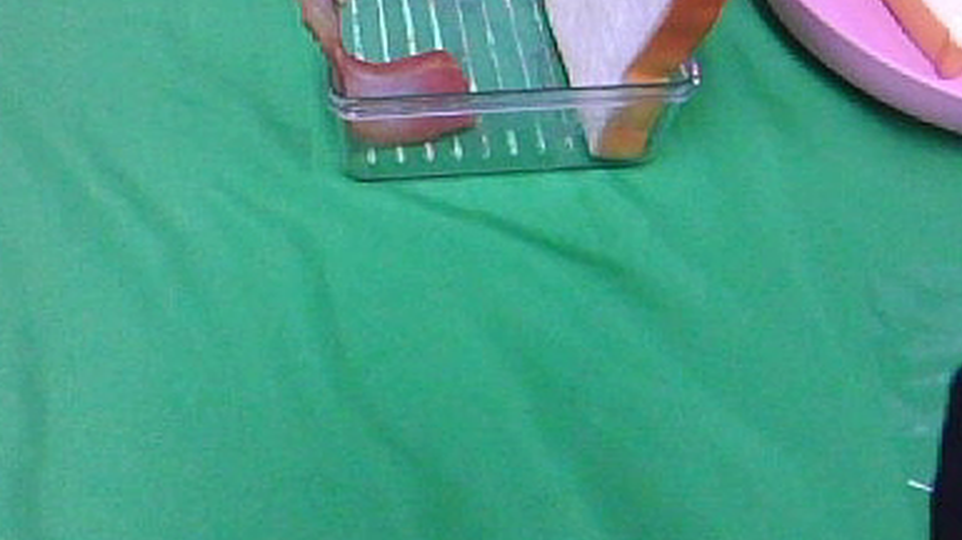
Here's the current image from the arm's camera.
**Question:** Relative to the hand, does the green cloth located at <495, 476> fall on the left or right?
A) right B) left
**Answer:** A) right

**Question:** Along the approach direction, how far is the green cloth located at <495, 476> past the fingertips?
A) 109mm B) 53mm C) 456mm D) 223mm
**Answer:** D) 223mm

